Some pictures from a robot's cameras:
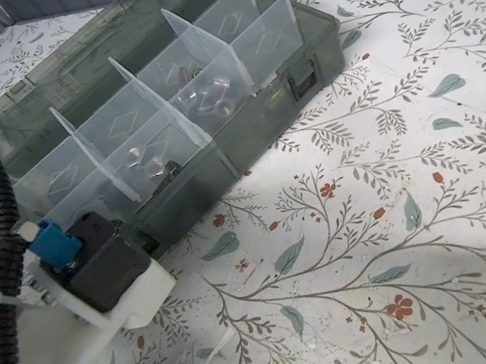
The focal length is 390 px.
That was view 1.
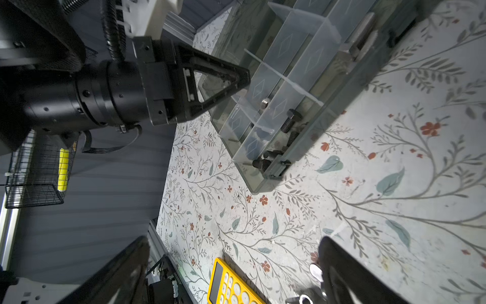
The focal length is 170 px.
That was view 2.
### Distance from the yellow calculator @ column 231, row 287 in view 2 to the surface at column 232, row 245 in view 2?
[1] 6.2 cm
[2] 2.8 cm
[1] 6.2 cm

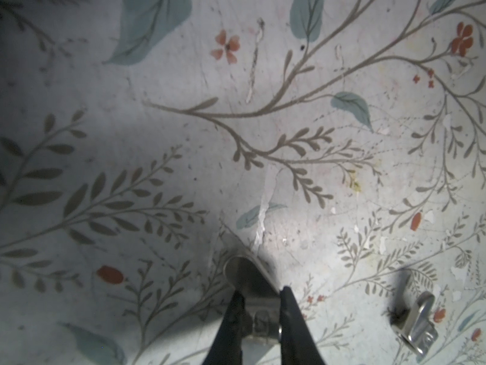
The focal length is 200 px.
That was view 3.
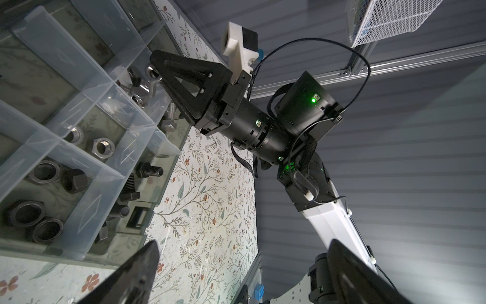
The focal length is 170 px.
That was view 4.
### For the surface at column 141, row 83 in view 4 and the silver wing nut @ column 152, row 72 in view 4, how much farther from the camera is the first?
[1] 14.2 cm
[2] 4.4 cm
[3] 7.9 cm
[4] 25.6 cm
[2] 4.4 cm

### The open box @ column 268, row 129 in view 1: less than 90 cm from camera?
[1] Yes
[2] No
[1] Yes

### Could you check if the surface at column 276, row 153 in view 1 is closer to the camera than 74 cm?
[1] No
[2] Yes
[2] Yes

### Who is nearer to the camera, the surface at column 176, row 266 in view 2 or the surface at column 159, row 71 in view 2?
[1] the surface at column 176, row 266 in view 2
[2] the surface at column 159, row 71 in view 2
[2] the surface at column 159, row 71 in view 2

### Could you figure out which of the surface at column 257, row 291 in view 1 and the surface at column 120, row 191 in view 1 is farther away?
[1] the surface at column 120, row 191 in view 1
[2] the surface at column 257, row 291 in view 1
[1] the surface at column 120, row 191 in view 1

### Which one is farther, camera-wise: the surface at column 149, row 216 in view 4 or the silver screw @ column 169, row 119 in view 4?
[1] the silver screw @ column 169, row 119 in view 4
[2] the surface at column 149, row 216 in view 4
[1] the silver screw @ column 169, row 119 in view 4

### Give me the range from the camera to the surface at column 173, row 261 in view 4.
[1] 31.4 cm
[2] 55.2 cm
[1] 31.4 cm

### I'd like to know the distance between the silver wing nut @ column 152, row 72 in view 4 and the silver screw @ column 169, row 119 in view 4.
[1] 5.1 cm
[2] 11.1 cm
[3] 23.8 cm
[2] 11.1 cm

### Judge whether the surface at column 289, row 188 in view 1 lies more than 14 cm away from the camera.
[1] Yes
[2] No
[1] Yes

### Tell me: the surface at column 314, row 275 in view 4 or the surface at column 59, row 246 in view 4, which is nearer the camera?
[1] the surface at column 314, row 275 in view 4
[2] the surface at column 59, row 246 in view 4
[2] the surface at column 59, row 246 in view 4

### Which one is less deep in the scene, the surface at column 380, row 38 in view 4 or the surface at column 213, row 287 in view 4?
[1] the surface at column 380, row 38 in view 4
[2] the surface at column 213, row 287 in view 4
[1] the surface at column 380, row 38 in view 4

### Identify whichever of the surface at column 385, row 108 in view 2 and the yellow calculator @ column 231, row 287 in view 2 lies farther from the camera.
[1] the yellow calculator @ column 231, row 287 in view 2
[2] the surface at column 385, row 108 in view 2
[1] the yellow calculator @ column 231, row 287 in view 2

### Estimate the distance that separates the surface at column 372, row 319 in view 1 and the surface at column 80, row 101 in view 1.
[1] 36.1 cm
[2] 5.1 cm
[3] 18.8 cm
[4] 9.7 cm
[1] 36.1 cm

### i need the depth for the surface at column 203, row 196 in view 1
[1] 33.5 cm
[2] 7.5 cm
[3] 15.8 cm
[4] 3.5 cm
[1] 33.5 cm

